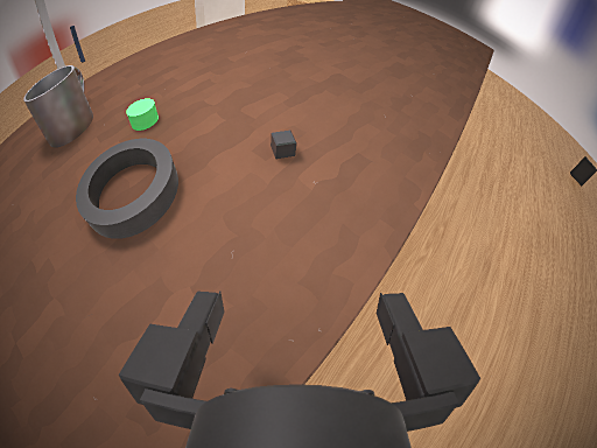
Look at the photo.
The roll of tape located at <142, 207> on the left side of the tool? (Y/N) Y
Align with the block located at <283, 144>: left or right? Left
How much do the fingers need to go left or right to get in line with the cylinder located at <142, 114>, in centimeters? Left: 18.8 cm
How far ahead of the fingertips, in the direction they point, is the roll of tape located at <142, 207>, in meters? 0.081 m
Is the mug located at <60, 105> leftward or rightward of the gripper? Left
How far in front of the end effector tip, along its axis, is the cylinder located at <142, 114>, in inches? 7.3 in
